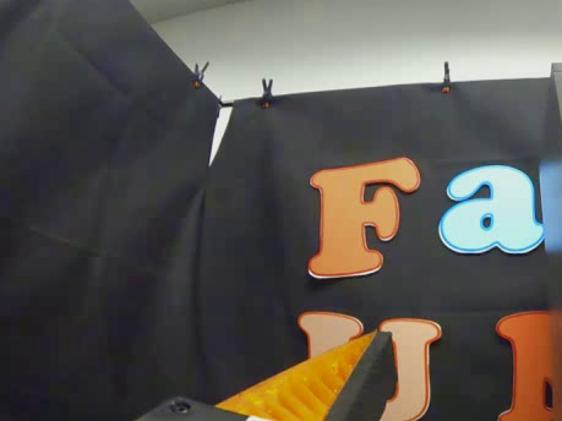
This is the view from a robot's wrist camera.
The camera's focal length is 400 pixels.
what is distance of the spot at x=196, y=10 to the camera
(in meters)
Roughly 2.751 meters from the viewpoint.

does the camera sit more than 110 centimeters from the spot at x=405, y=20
yep

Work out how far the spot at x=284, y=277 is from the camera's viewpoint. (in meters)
It's 0.921 meters away.

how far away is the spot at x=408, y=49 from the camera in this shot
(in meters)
The camera is 1.773 meters from the spot at x=408, y=49.

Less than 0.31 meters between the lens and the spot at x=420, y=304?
nope

